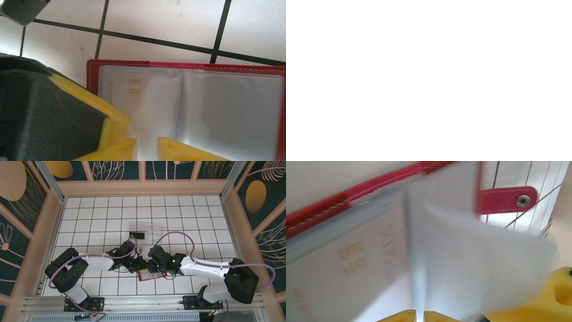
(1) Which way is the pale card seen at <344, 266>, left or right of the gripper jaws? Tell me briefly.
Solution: Going by the photo, left.
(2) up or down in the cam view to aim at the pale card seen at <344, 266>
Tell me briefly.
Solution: Up from the camera's view.
